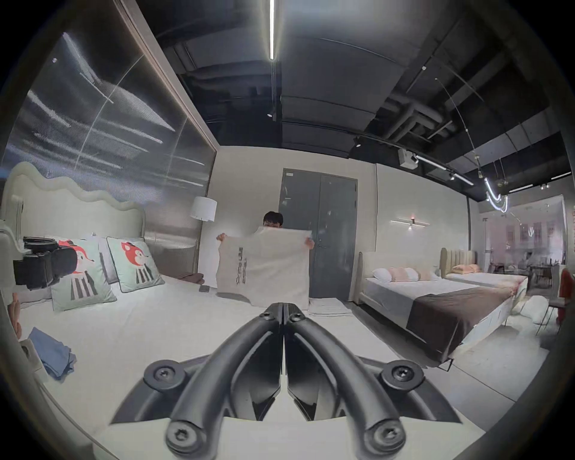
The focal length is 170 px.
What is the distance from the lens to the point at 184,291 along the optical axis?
1050 millimetres

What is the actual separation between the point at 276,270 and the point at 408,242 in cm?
316.6

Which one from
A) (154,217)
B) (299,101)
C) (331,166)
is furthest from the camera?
(331,166)

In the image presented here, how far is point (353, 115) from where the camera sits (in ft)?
6.349

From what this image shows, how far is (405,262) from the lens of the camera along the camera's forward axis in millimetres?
2741

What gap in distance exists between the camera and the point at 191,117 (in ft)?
6.209

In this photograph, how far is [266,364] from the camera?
68 millimetres

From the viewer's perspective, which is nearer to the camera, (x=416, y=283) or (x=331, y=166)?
(x=416, y=283)

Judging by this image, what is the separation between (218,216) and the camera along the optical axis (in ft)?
9.564

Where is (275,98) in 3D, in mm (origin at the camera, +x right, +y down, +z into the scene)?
(-153, -1686, 1752)

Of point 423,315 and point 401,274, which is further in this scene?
point 401,274

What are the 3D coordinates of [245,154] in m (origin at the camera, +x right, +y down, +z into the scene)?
(-0.826, -1.502, 3.053)

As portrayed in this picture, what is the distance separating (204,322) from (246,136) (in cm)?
341.2

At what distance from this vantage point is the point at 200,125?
7.063ft

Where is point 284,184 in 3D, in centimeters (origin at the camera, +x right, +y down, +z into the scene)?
(-6.0, -84.8, 302.5)

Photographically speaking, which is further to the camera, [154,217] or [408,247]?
[408,247]

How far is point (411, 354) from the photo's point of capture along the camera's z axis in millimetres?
1065

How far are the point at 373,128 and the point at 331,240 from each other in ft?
8.880

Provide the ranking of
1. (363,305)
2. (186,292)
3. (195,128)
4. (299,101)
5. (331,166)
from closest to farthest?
1. (186,292)
2. (299,101)
3. (195,128)
4. (363,305)
5. (331,166)

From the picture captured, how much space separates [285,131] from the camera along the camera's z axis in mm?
2597

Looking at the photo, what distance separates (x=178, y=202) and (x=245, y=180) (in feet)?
4.347

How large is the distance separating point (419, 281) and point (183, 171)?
164.66 inches

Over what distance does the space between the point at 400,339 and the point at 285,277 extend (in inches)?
63.30
